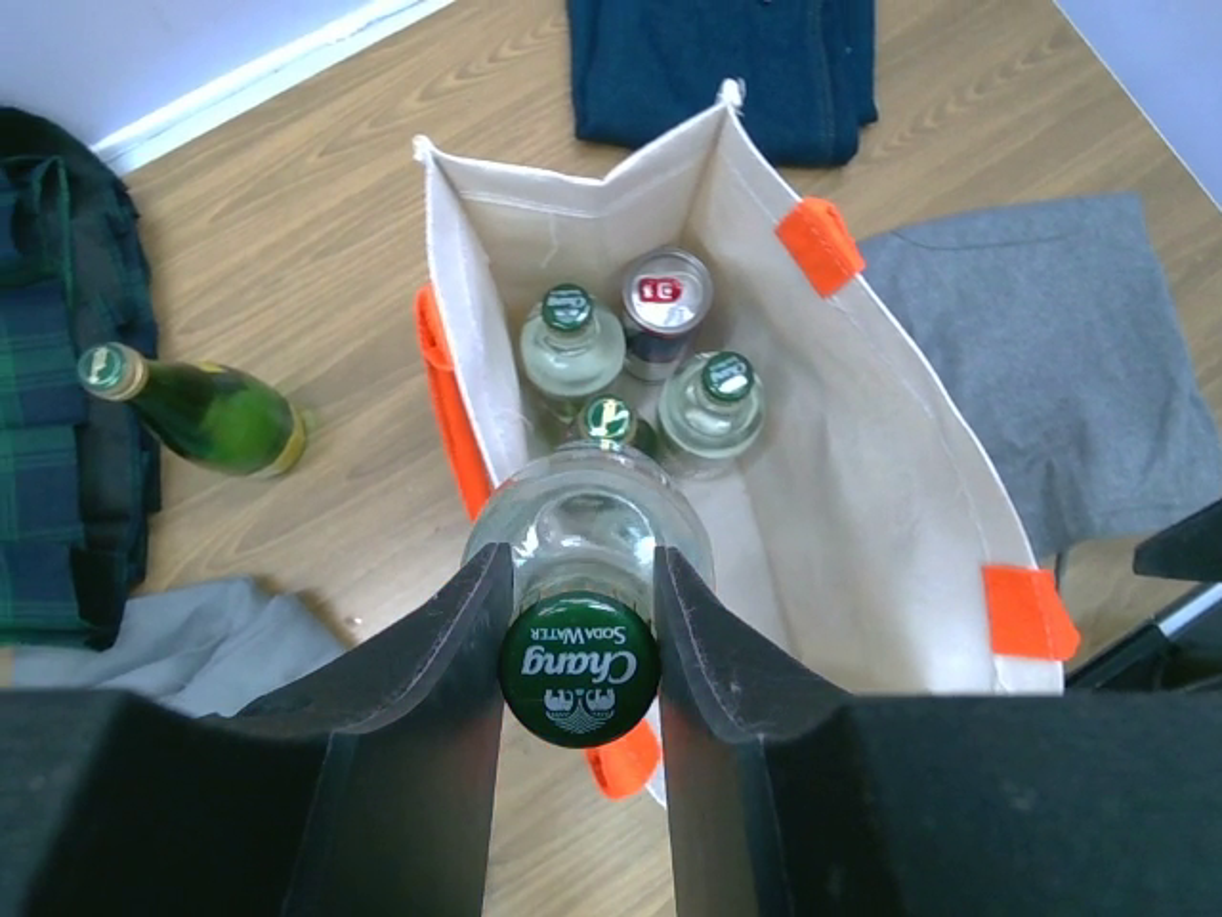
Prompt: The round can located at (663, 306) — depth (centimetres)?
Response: The distance between the lens and the round can located at (663, 306) is 43.4 cm.

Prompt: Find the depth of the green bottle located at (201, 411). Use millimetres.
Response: In this image, the depth of the green bottle located at (201, 411) is roughly 429 mm.

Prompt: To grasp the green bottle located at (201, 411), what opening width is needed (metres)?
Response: The true width of the green bottle located at (201, 411) is 0.058 m.

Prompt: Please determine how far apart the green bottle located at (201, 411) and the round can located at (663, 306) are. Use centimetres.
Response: Straight-line distance, the green bottle located at (201, 411) to the round can located at (663, 306): 27.4 cm.

